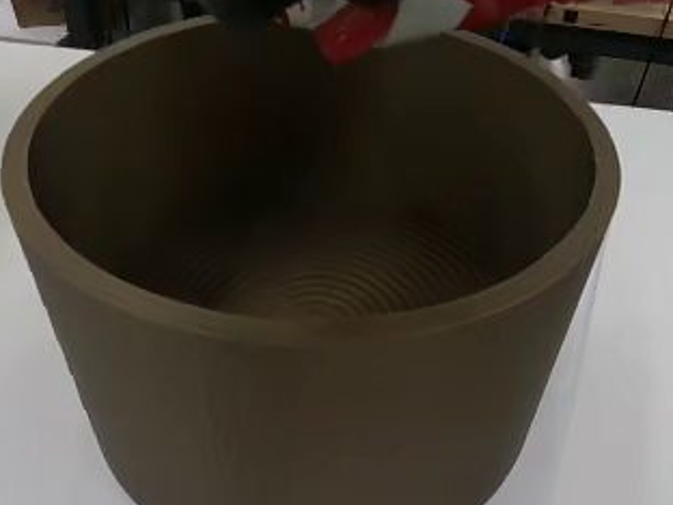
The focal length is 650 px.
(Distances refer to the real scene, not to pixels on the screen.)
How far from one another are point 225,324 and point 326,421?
0.163 ft

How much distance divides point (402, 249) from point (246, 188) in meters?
0.101

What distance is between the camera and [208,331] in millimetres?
190

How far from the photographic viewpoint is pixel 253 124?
375 millimetres

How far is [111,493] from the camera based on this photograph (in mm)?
315

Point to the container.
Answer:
[313,320]

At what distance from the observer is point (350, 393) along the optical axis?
0.667 feet

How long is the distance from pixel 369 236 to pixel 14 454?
224mm

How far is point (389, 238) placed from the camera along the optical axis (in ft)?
1.307

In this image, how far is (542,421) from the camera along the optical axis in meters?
0.347

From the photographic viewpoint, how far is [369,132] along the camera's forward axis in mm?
374

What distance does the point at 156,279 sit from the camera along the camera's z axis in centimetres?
36.6

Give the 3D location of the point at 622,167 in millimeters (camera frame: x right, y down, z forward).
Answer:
(225, -67, 519)

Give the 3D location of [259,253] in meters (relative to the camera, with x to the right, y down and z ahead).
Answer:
(-0.048, 0.001, 0.407)

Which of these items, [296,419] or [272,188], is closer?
[296,419]

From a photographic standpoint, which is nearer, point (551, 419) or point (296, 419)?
point (296, 419)

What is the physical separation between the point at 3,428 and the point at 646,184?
460 mm
